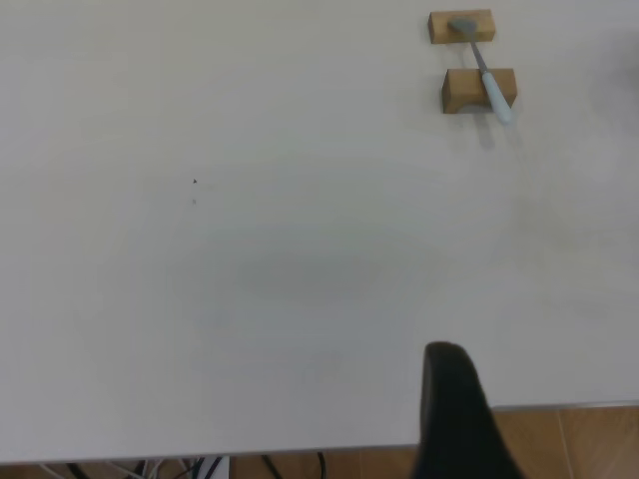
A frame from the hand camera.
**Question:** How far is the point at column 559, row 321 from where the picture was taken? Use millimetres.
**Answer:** 494mm

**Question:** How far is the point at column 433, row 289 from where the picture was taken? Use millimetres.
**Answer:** 506mm

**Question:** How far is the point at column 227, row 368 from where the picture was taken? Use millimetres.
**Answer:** 478mm

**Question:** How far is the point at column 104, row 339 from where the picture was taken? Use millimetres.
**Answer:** 488mm

